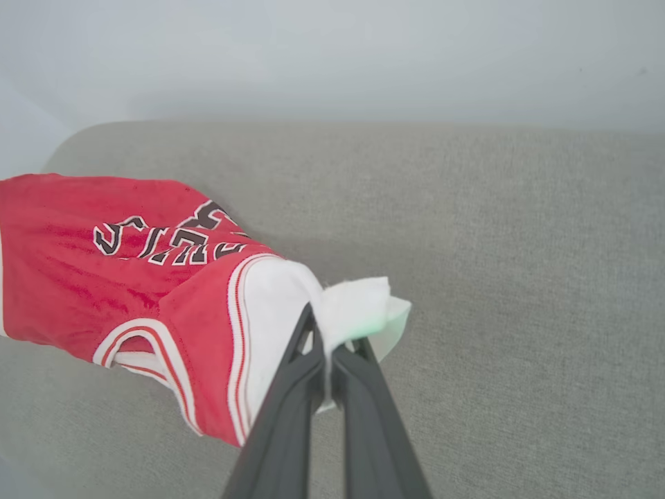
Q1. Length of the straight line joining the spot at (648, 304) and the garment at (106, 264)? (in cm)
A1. 42.5

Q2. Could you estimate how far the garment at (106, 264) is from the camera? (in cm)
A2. 27.1

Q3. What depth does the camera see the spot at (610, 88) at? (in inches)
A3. 16.9

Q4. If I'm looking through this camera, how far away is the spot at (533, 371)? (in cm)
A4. 26.3

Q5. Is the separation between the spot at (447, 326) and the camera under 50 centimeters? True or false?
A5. True.

